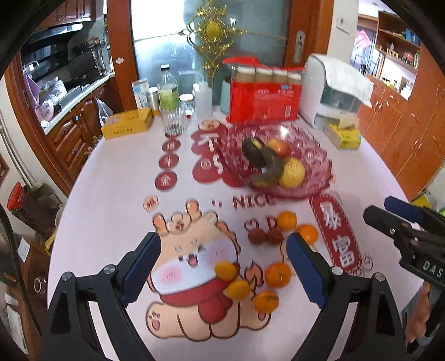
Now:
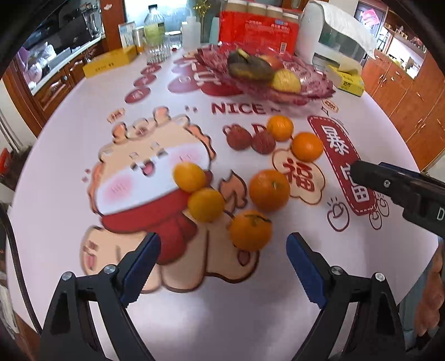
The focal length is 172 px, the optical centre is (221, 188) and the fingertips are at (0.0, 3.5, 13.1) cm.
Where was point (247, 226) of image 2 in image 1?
[264, 302]
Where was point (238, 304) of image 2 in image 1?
[258, 342]
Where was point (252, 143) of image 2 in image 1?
[266, 238]
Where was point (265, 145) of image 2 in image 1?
[276, 241]
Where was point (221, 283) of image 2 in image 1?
[248, 331]
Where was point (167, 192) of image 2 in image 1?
[209, 279]
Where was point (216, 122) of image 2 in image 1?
[238, 218]
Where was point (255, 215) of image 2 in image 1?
[269, 296]
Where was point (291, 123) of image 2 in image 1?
[295, 217]
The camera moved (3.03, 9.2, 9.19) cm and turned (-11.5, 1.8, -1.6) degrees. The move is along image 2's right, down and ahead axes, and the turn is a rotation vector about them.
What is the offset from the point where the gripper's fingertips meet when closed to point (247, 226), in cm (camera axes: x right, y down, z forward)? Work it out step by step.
Same point in image 1: (264, 302)
Lens distortion: too large to triangulate
Depth ≈ 14.3 cm
Right of the camera = (x - centre x) · depth / focal length = (247 - 221) · 14.3 / 172 = 2.2 cm
Down from the camera = (y - centre y) · depth / focal length = (226 - 188) · 14.3 / 172 = 3.2 cm
From the fingertips = (right, down, depth) - fingertips = (2.2, 3.2, 14.3) - (0.0, 3.5, 13.1) = (2.2, -0.3, 1.2) cm
Between the fingers? maybe
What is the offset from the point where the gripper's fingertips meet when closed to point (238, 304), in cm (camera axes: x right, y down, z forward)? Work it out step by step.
Same point in image 1: (258, 342)
Lens distortion: too large to triangulate
Depth ≈ 13.9 cm
Right of the camera ≈ 1.6 cm
Down from the camera ≈ 11.4 cm
From the fingertips = (right, down, depth) - fingertips = (1.6, 11.4, 13.9) - (0.0, 3.5, 13.1) = (1.6, 7.9, 0.8) cm
Between the fingers? no
